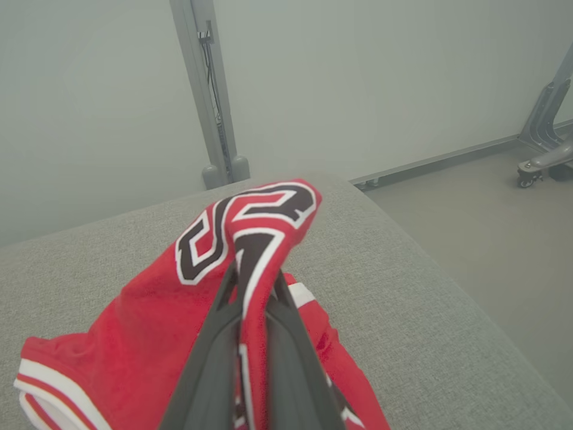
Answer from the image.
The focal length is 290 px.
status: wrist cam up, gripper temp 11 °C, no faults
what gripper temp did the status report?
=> 11 °C
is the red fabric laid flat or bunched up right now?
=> It's bunched up and raised into a peak at the gripper.
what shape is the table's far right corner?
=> Rounded
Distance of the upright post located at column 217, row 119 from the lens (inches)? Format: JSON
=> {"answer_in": 22.7}
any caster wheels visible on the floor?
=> Yes, there's a caster at the right side.
